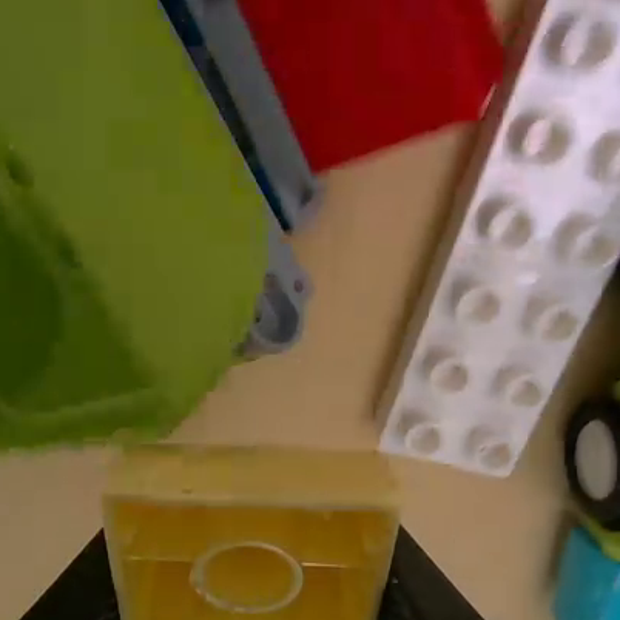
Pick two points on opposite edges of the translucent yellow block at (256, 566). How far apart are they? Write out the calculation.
True size ≈ 3.2 cm
Endpoints: (110, 566), (389, 566)
Apparent size = 389 - 110 = 279 px
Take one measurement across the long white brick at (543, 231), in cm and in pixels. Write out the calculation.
True size ≈ 3.0 cm
Endpoints: (469, 201), (616, 262)
Apparent size = √((616 - 469)² + (262 - 201)²) = 159 px
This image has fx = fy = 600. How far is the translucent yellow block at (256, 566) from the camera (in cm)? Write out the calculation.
Depth = focal length · true size / apparent size = 600 · 3.2 / 279 = 6.9 cm
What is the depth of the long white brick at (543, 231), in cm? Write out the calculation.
Depth = focal length · true size / apparent size = 600 · 3.0 / 159 = 11.3 cm
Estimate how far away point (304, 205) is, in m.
0.111
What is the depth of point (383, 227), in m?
0.124
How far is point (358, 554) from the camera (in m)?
0.066
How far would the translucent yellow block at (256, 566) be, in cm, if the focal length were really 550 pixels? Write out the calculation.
Depth = focal length · true size / apparent size = 550 · 3.2 / 279 = 6.3 cm
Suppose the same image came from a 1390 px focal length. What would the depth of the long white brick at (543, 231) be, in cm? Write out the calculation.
Depth = focal length · true size / apparent size = 1390 · 3.0 / 159 = 26.2 cm
